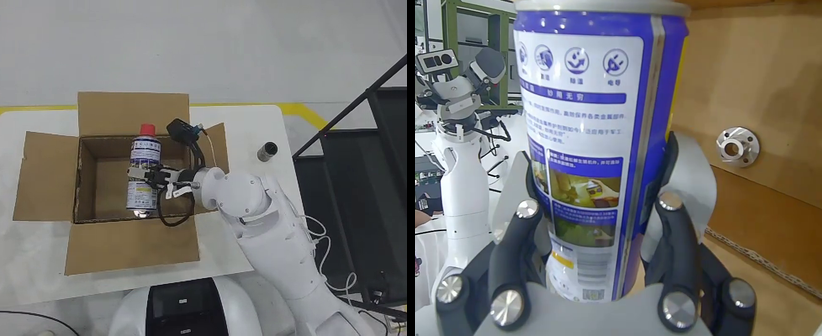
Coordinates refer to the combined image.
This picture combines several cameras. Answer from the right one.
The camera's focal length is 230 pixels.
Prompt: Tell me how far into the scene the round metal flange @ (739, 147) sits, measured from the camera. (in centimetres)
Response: 32.3

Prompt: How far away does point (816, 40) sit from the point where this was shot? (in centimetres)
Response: 23.4

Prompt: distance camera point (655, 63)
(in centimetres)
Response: 6.8

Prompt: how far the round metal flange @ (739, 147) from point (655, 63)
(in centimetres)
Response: 30.0

